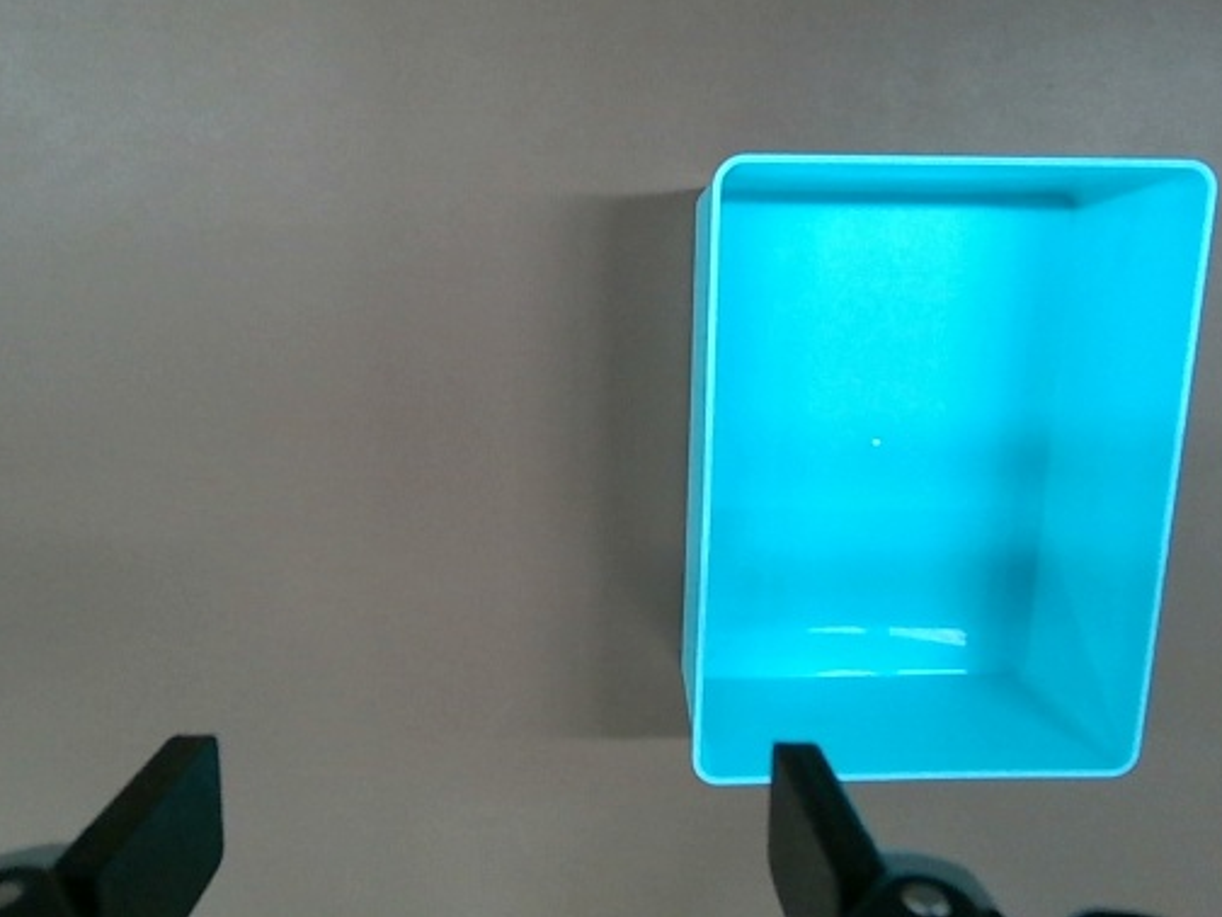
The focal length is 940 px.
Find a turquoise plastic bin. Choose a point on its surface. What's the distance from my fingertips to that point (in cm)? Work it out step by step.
Where the fingertips would meet: at (504, 762), depth ~ 16.4 cm
Turquoise plastic bin: at (944, 345), depth ~ 54.9 cm
Forward = object depth - fingertip depth = 54.9 - 16.4 = 38.5 cm
Right of the fingertips ~ 23.3 cm
Down from the fingertips ~ -10.4 cm
Total distance = sqrt(forward**2 + right**2 + down**2) = sqrt(38.5**2 + 23.3**2 + (-10.4)**2) = 46.2 cm
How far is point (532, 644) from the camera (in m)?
0.58
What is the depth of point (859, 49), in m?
0.52
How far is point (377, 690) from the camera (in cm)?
57.9
